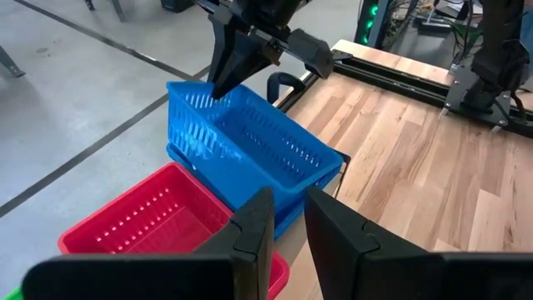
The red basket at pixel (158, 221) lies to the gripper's left.
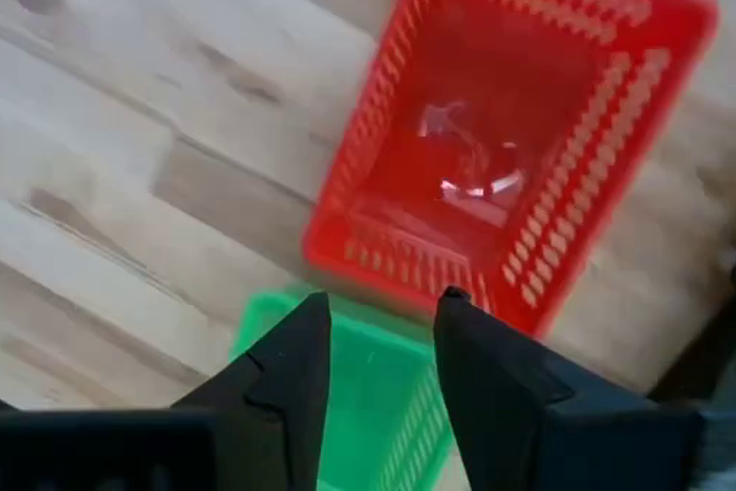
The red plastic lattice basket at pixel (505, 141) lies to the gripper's right.
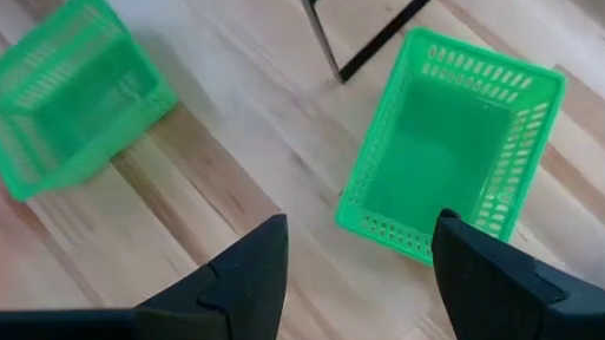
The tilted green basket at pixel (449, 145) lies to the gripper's right.
